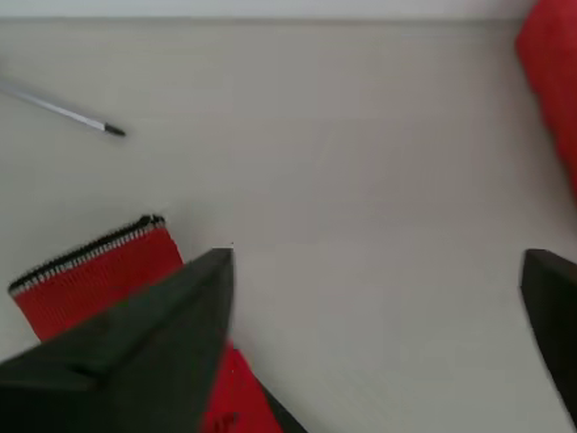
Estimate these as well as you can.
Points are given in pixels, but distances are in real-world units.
The spot at (165,259) lies at a distance from the spot at (509,417) of about 20 cm.
The segment joining the spot at (565,389) and the spot at (356,222) has a length of 23 cm.
Measured in 3D, the distance from the spot at (383,246) to the spot at (341,37) is 17 cm.
The front-to-back separation from the spot at (565,389) back to the spot at (165,259) is 17 cm.
Between the spot at (356,222) and the spot at (509,417), the nearer to the camera turns out to be the spot at (509,417).
In this image, the depth of the spot at (341,37) is roughly 37 cm.
The spot at (429,186) lies at roughly 33 cm from the camera.
The camera is separated from the spot at (383,246) by 31 cm.
